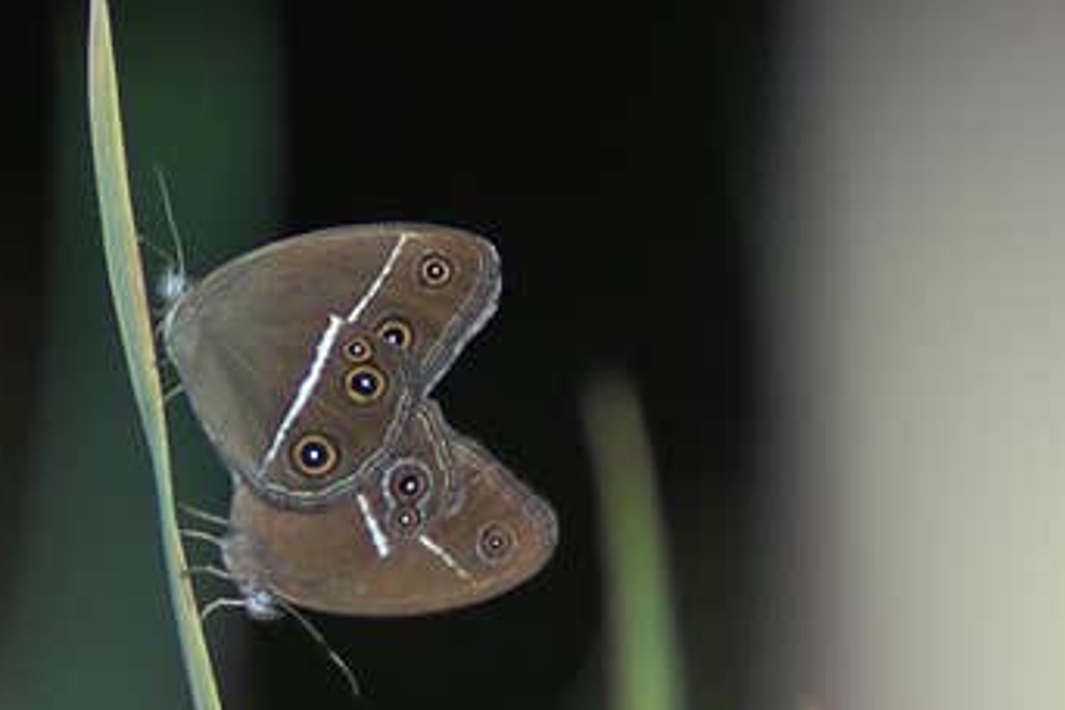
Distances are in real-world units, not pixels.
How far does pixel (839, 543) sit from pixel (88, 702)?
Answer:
Best guess: 7 centimeters.
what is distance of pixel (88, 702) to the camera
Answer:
Approximately 29 centimeters.
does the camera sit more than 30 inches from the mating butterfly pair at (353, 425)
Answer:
no
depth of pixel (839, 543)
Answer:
Its depth is about 29 centimeters.
